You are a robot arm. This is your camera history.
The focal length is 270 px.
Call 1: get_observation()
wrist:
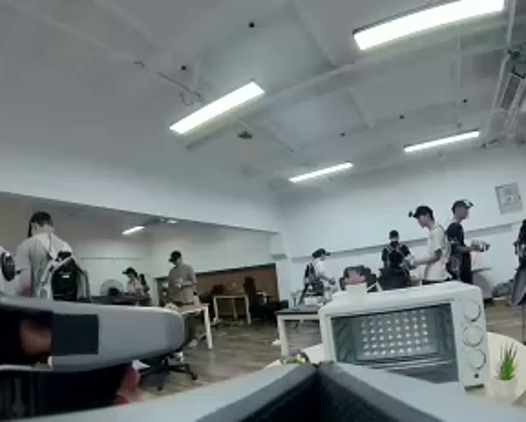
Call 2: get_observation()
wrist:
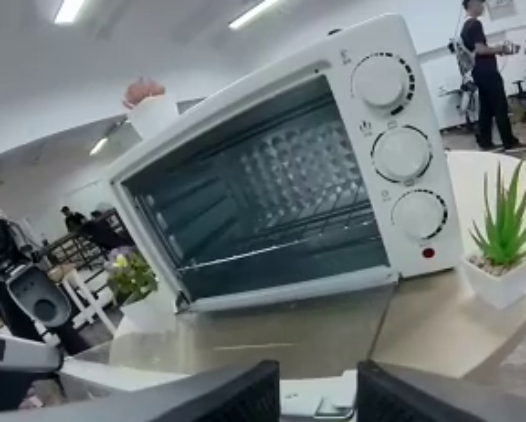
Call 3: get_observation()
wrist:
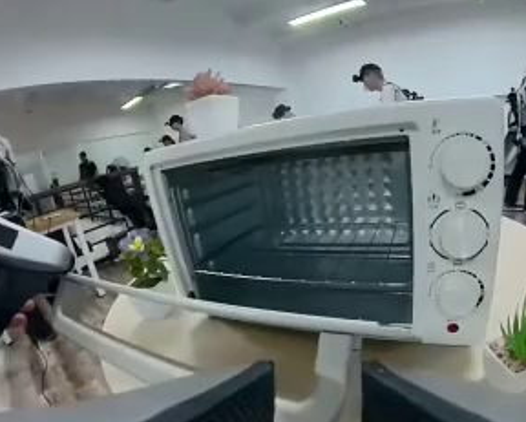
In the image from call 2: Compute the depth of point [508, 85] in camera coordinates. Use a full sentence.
From where the picture was taken, point [508, 85] is about 313 cm away.

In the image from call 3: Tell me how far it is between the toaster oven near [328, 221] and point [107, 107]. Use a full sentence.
distance from the toaster oven near [328, 221] to point [107, 107] is roughly 538 cm

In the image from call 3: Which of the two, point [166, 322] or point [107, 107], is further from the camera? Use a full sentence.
Between point [166, 322] and point [107, 107], the greater distance from the camera belongs to point [107, 107].

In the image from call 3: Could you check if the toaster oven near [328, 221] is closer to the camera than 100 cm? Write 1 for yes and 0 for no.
1

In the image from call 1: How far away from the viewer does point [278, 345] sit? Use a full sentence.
Point [278, 345] is at a depth of 383 cm.

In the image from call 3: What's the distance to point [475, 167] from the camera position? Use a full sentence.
Relative to the camera, point [475, 167] sits at a depth of 18 cm.

